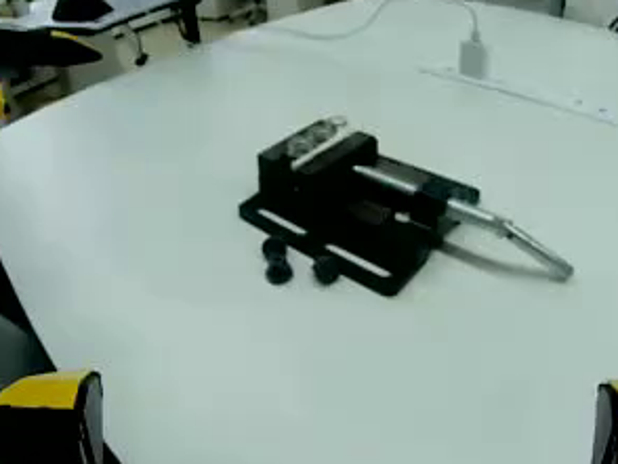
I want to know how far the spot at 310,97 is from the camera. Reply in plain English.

The spot at 310,97 sits about 54.4 cm away.

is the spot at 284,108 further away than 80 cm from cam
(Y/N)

N.

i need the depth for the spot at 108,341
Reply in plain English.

26.2 cm or so.

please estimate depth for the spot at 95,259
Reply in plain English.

It's 32.6 cm away.

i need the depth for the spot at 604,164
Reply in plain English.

Depth: 37.1 cm.

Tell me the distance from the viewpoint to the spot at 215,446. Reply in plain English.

20.7 cm from the camera.

